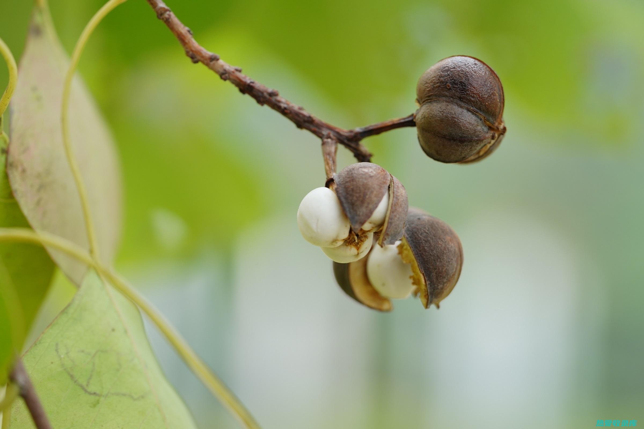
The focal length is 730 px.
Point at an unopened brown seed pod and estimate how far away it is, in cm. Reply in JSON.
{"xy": [459, 110], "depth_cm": 8.9}
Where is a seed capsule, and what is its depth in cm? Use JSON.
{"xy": [406, 265], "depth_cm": 9.8}
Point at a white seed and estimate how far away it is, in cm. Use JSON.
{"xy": [322, 218], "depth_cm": 8.3}
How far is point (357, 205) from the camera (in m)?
0.081
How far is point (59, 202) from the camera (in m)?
0.117
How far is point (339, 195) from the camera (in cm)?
8.3
